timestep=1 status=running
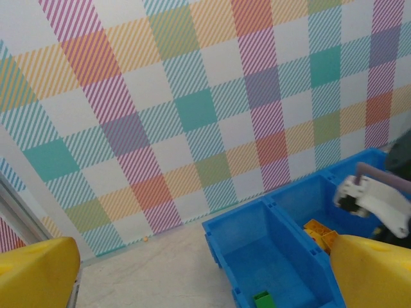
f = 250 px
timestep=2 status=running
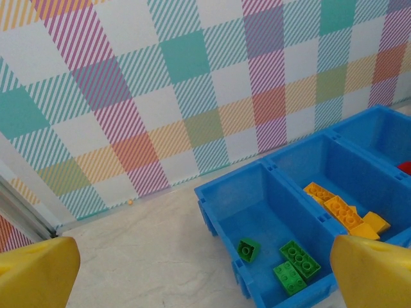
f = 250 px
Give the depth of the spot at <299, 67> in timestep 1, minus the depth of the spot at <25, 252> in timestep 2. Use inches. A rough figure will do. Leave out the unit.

21

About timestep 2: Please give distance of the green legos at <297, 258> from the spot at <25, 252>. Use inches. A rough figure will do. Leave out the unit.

17

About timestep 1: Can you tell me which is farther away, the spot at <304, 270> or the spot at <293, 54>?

spot at <293, 54>

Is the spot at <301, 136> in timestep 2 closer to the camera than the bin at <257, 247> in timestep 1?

No.

